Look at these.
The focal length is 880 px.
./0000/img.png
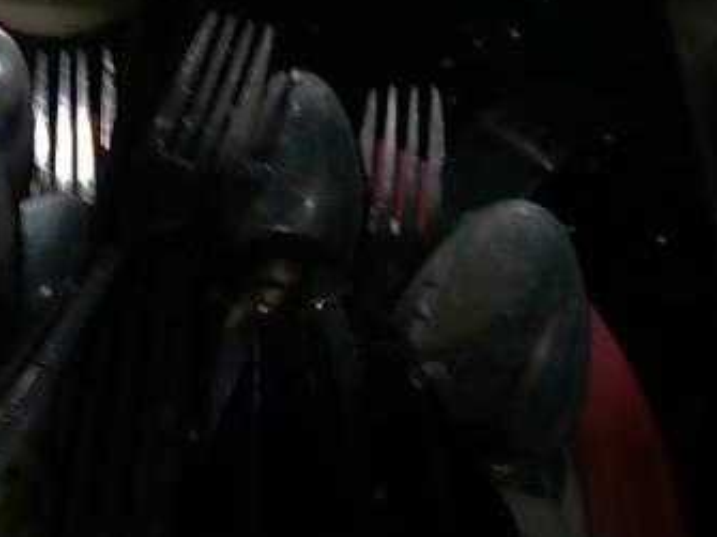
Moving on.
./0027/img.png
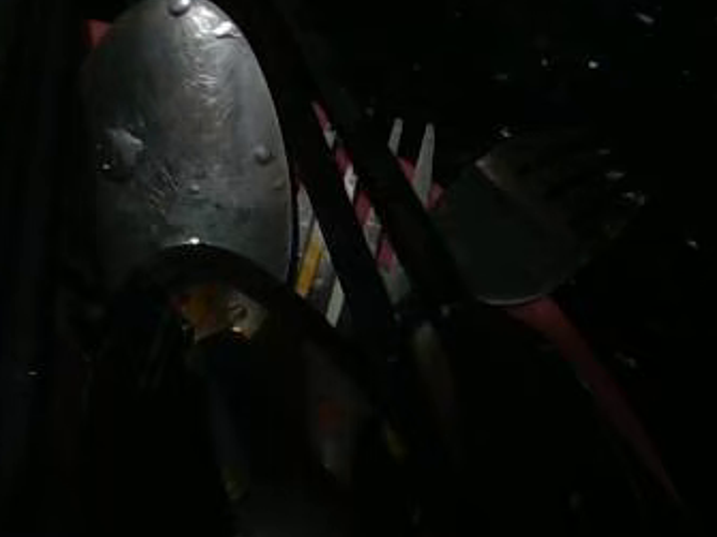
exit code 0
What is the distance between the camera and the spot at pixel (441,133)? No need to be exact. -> I'd say 7 inches.
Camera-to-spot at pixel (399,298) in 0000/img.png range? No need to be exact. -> Maybe 8 inches.
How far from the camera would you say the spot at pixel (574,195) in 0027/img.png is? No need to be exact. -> Around 6 inches.
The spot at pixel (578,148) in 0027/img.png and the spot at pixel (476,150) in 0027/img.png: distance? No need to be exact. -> approx 1 inch
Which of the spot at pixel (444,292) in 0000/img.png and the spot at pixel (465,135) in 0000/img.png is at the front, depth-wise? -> Pretty sure it's the spot at pixel (444,292) in 0000/img.png.
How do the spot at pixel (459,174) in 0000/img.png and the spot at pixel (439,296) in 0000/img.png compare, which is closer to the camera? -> The spot at pixel (439,296) in 0000/img.png is closer.
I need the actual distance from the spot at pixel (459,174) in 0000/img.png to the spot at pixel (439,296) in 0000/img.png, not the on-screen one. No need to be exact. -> They're about 2 inches apart.
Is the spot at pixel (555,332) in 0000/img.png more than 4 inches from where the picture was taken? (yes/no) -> yes
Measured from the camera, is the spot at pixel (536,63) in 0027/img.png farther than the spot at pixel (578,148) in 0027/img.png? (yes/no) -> yes
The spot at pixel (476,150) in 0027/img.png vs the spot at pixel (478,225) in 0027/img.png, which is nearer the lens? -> The spot at pixel (478,225) in 0027/img.png sits closer.
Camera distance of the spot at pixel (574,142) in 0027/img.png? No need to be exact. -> Estimated at 6 inches.
